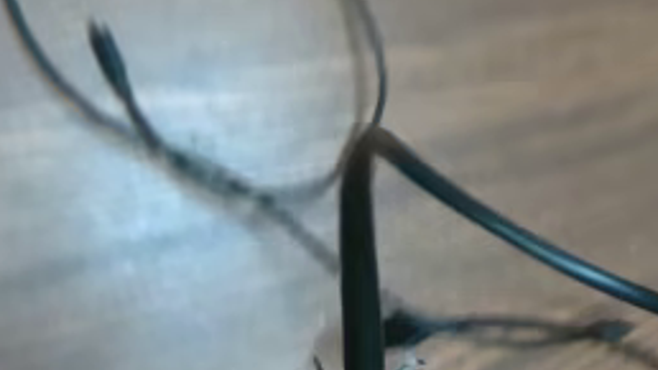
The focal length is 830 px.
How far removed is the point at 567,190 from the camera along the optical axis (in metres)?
0.474

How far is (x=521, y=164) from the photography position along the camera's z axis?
46.8cm

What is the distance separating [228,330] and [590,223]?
216 millimetres

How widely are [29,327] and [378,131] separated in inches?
7.71

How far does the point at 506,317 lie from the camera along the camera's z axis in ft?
1.485

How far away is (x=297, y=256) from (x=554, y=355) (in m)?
0.156

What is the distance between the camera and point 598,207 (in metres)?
0.478

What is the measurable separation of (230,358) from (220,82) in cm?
13.7

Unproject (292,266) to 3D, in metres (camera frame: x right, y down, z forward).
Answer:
(-0.018, 0.041, 0.423)

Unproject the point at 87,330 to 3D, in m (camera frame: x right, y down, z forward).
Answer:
(-0.110, 0.066, 0.393)

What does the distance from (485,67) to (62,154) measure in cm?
23.3

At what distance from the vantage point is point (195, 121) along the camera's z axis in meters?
0.419

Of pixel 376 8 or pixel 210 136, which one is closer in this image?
pixel 210 136

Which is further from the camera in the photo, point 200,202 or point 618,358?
point 618,358

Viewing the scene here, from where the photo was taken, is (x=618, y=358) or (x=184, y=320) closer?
(x=184, y=320)

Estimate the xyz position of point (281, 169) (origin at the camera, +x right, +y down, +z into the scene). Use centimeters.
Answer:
(-2.3, -0.8, 42.8)

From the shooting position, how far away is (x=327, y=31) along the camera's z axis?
44.6 cm

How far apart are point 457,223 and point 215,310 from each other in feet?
0.451

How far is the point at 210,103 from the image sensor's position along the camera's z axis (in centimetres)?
42.3

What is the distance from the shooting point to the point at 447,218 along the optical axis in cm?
45.1

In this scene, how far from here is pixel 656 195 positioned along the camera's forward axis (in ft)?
1.613
